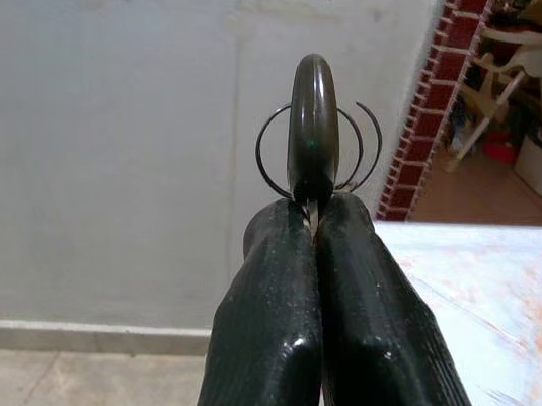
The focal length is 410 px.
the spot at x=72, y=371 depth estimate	932 mm
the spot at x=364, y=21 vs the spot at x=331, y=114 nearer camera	the spot at x=331, y=114
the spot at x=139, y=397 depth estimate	903 mm
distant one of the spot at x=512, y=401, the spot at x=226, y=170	the spot at x=226, y=170
